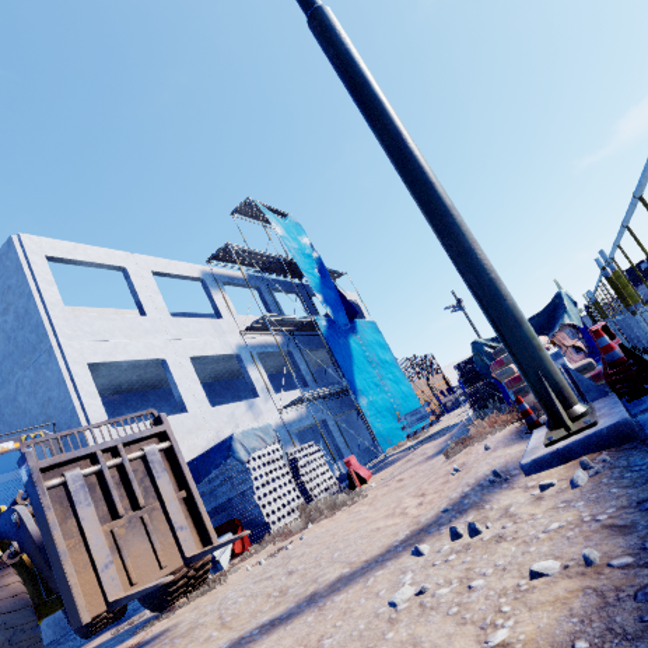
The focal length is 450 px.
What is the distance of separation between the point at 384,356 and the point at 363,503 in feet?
64.8

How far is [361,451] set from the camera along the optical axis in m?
23.6

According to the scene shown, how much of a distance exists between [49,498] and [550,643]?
241 inches

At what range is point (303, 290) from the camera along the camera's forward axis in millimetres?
28746

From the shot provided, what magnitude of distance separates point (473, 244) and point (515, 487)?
8.03 feet

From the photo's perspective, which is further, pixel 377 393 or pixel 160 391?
pixel 377 393

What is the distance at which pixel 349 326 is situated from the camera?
25.6 metres

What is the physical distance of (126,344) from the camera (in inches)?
626

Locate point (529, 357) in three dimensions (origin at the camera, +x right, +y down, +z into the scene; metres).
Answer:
(2.05, 0.34, 4.26)

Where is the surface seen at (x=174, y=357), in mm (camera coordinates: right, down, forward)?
(-5482, 1299, 17215)

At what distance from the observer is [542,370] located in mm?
4211

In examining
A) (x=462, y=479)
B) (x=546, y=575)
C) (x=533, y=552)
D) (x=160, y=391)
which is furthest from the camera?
(x=160, y=391)

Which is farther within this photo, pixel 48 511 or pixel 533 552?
pixel 48 511

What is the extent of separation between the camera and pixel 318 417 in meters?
22.2

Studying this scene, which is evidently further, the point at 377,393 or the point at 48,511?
the point at 377,393

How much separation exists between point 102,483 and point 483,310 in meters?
5.35

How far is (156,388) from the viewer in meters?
20.9

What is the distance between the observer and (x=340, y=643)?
2.53m

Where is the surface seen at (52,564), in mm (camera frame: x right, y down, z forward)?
(-3183, 2867, 5509)

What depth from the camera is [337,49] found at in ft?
17.8

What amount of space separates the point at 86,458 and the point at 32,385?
10025 mm

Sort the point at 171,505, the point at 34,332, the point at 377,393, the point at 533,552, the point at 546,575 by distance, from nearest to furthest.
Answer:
the point at 546,575 < the point at 533,552 < the point at 171,505 < the point at 34,332 < the point at 377,393

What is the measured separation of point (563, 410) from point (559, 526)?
1.93m
